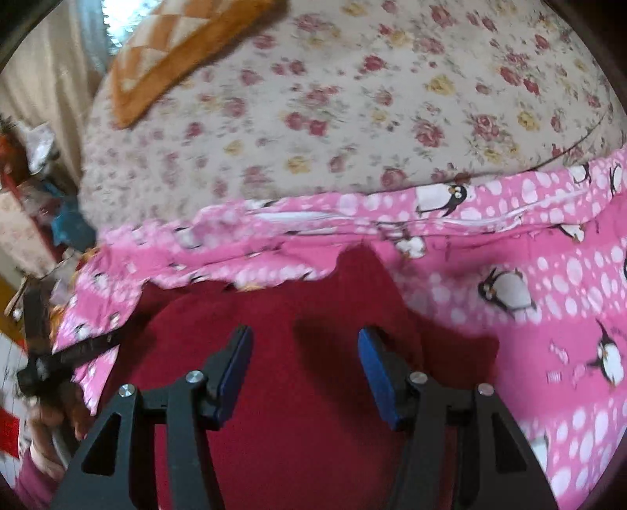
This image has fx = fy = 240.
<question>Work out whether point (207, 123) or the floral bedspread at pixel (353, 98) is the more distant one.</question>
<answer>point (207, 123)</answer>
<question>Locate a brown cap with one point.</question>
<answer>not found</answer>
